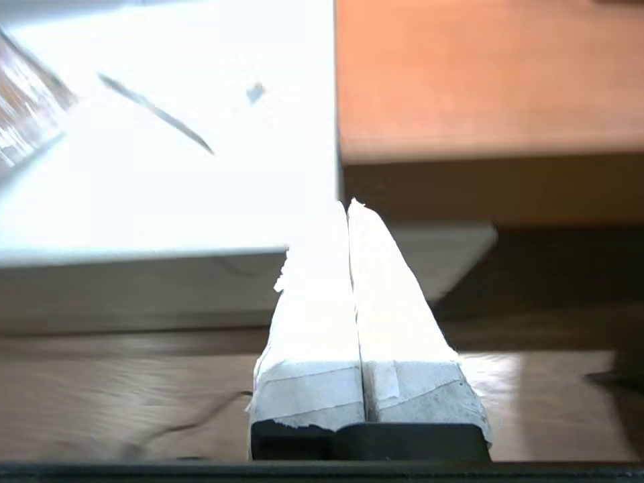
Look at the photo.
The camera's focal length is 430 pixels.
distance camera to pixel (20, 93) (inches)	19.7
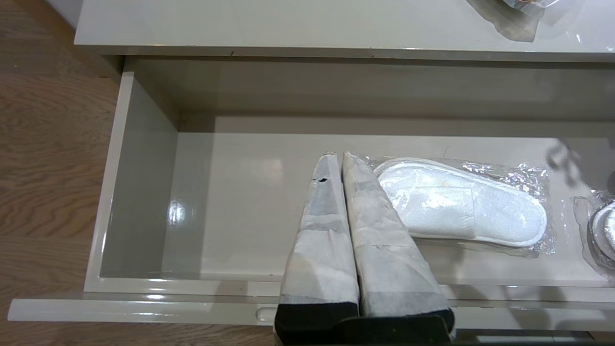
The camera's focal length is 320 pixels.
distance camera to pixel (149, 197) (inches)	18.3
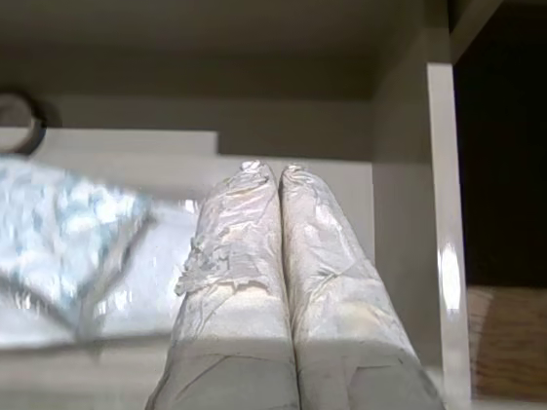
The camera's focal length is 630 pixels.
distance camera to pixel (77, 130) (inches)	20.8
